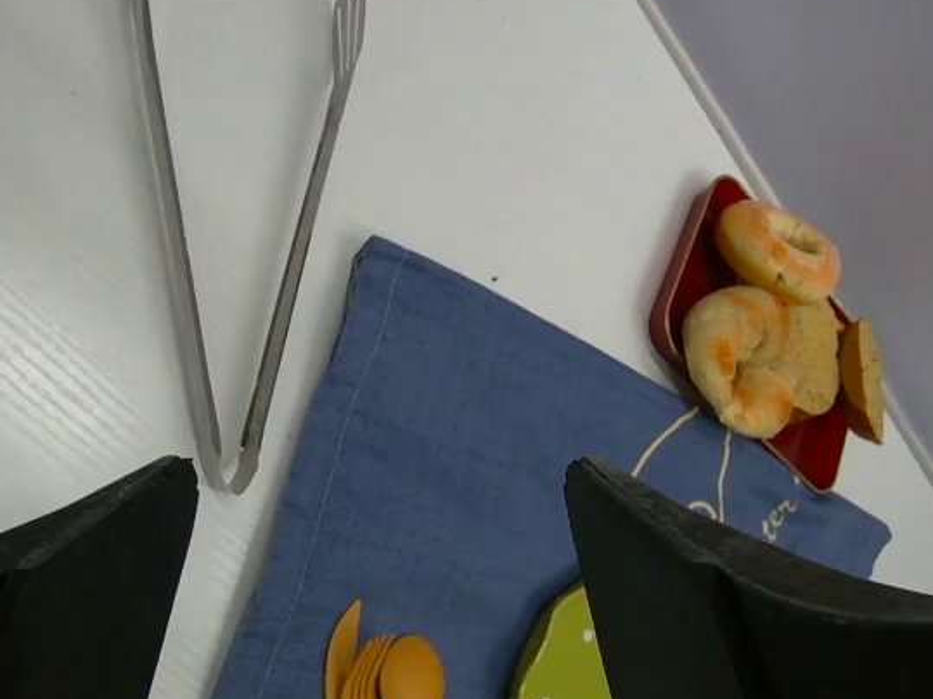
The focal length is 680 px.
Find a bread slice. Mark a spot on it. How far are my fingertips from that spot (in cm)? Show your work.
Where the fingertips would meet: at (379, 472), depth ≈ 14.9 cm
Bread slice: at (861, 362), depth ≈ 55.2 cm
Forward = object depth − fingertip depth = 55.2 − 14.9 = 40.3 cm
Right of the fingertips ≈ 38.0 cm
Down from the fingertips ≈ -4.6 cm
Straight-line distance = √(forward² + right² + down²) = √(40.3² + 38.0² + (-4.6)²) = 55.6 cm
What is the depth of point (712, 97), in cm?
55.3
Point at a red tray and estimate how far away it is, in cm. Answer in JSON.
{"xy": [810, 445], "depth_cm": 56.0}
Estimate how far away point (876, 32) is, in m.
0.466
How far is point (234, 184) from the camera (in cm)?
32.6
